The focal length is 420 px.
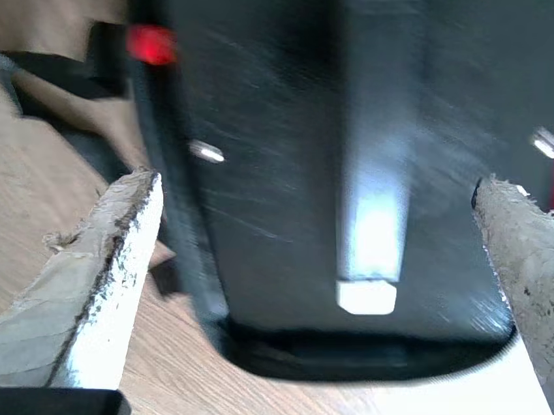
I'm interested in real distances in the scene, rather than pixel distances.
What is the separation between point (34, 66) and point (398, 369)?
362 millimetres

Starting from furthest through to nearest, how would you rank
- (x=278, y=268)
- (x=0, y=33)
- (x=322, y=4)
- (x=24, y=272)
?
(x=24, y=272), (x=0, y=33), (x=278, y=268), (x=322, y=4)

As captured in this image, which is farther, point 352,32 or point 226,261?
point 226,261

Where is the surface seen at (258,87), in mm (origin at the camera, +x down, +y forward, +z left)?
(-60, 210, 9)

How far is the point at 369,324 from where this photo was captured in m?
0.28

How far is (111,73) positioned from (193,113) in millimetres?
146

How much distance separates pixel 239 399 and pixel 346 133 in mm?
478

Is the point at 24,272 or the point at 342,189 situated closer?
the point at 342,189

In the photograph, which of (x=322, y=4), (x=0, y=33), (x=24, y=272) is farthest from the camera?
(x=24, y=272)

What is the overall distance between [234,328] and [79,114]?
0.24 m

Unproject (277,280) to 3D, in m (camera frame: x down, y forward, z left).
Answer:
(0.047, 0.269, 0.000)

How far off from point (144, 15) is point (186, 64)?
30mm

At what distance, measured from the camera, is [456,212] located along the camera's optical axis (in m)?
0.24

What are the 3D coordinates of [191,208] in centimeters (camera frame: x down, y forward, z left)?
(0.1, 25.0, 5.1)

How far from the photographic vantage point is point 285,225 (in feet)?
0.81

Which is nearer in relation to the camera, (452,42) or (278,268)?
(452,42)

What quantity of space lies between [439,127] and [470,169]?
31mm

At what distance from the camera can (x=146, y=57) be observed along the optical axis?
0.21 meters

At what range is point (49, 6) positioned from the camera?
0.34m

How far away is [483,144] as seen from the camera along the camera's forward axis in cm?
22.1

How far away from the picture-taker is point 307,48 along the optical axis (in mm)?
199

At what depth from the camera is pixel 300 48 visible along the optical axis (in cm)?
19.9

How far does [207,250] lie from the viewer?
263 millimetres
